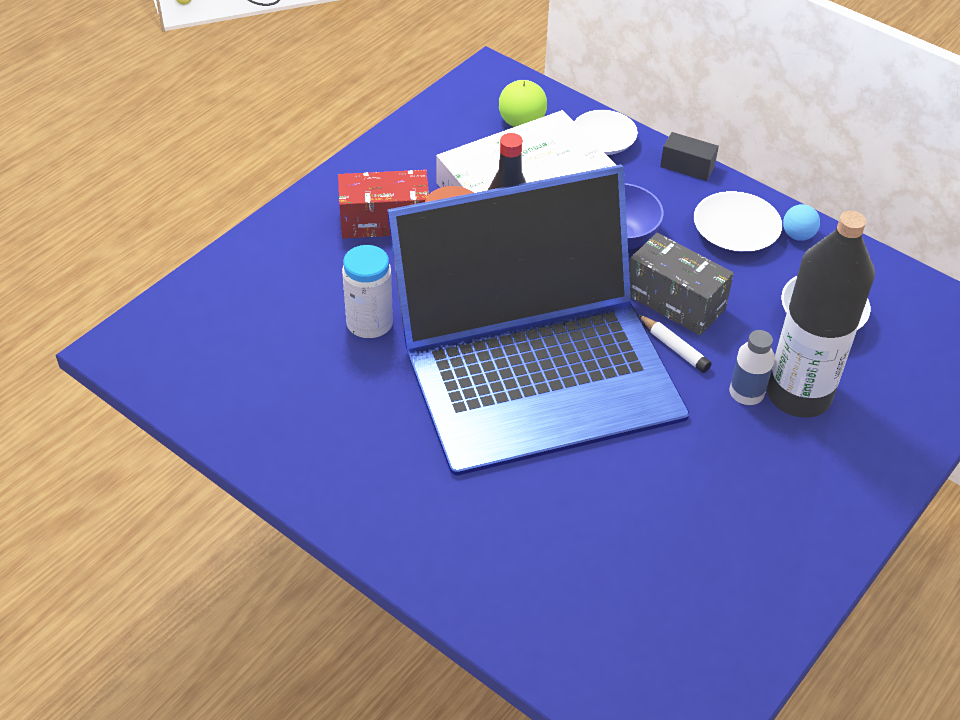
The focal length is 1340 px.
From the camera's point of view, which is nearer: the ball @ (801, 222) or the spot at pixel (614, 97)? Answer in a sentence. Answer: Checking the ball @ (801, 222) against the spot at pixel (614, 97), the one with less depth is the ball @ (801, 222).
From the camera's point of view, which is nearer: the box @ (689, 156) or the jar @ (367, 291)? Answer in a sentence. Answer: Checking the box @ (689, 156) against the jar @ (367, 291), the one with less depth is the jar.
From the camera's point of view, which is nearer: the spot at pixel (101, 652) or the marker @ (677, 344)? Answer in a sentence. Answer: Checking the spot at pixel (101, 652) against the marker @ (677, 344), the one with less depth is the marker @ (677, 344).
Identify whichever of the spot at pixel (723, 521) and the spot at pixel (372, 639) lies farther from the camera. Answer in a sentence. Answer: Depth comparison of the spot at pixel (723, 521) and the spot at pixel (372, 639): the farther is the spot at pixel (372, 639).
